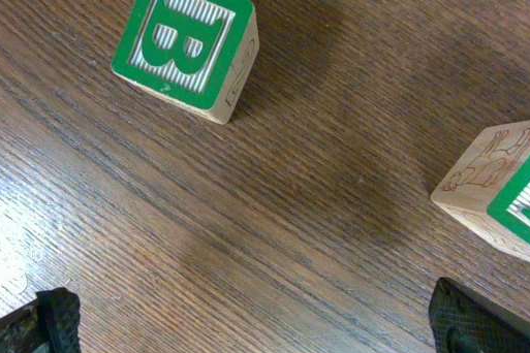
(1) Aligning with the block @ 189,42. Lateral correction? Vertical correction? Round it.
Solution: Translate 1 centimetre to the left and 7 centimetres up.
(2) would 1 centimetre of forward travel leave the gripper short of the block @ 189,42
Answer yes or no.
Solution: yes
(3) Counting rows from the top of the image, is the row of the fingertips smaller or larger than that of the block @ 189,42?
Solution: The row number is larger for the fingertips.
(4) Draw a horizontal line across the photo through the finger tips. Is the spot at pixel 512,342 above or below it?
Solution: In the photo, the spot at pixel 512,342 is below the finger tips.
